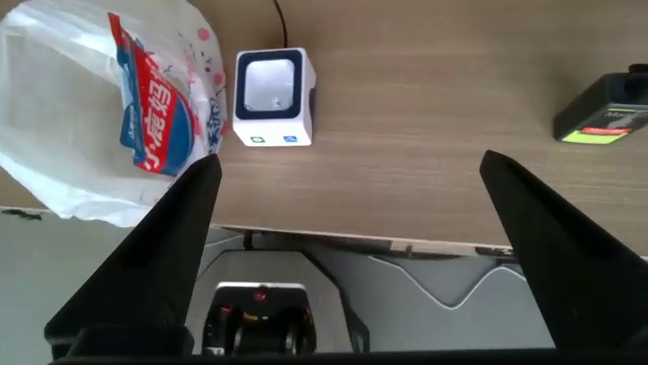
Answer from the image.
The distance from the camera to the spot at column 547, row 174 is 38.5 centimeters.
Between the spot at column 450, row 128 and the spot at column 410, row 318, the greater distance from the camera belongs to the spot at column 410, row 318.
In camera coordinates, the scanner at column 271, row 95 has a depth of 40.0 centimeters.
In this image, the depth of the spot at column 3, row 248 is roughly 132.4 centimeters.
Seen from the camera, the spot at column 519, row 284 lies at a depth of 100.1 centimeters.
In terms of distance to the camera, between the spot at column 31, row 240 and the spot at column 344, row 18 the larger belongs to the spot at column 31, row 240.
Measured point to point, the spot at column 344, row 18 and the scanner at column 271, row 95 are 18.5 centimeters apart.
